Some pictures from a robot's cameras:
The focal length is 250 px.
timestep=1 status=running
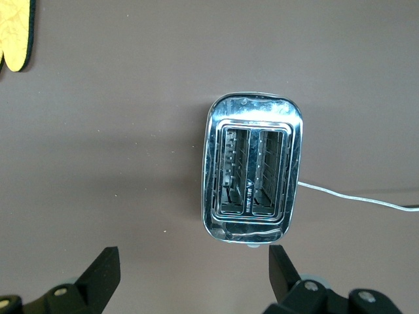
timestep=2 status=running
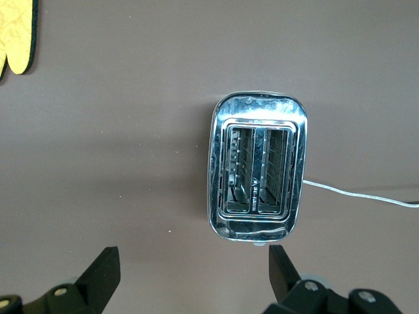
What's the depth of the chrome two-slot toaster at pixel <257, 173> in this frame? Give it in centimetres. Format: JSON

{"answer_cm": 41.1}

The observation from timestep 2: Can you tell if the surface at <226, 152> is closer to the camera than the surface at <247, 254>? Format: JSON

{"answer": true}

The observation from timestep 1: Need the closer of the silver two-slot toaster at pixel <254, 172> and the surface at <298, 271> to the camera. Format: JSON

{"answer": "silver two-slot toaster at pixel <254, 172>"}

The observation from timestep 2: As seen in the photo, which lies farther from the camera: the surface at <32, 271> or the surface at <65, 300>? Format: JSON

{"answer": "surface at <32, 271>"}

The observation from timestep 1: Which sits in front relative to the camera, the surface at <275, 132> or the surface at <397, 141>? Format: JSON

{"answer": "surface at <275, 132>"}

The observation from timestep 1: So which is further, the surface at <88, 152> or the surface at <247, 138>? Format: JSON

{"answer": "surface at <88, 152>"}

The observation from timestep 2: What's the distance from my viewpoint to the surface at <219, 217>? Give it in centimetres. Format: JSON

{"answer_cm": 42.7}

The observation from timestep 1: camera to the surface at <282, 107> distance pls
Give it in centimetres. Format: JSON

{"answer_cm": 39.0}

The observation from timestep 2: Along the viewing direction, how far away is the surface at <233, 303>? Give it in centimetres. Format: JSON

{"answer_cm": 65.3}

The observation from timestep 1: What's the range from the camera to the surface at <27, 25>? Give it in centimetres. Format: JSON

{"answer_cm": 53.0}

